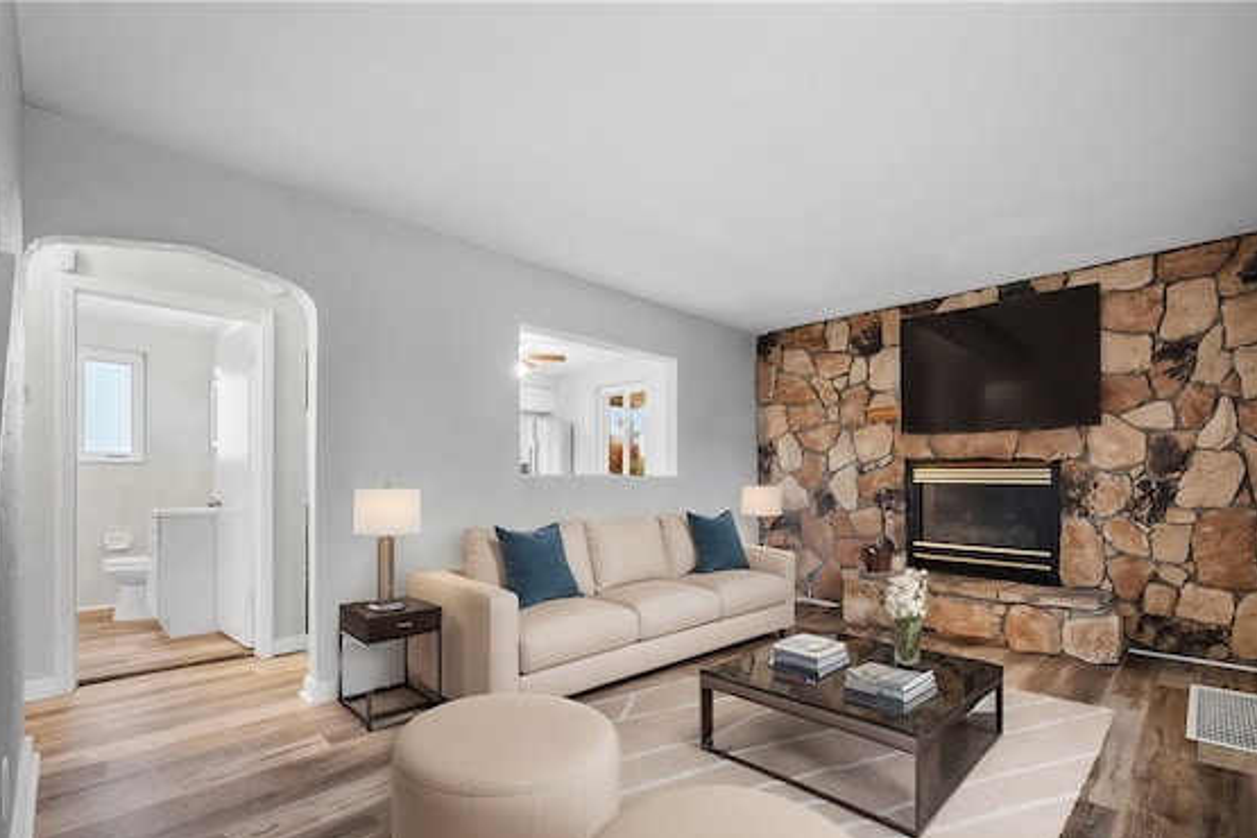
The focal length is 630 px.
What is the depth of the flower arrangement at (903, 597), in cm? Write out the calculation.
Endpoints: (906, 567), (906, 619)
Actual span ≈ 21.2 cm
Span in pixels = 619 - 567 = 52 px
Depth = focal length × actual span / span in pixels = 630 × 21.2 / 52 = 256.8 cm
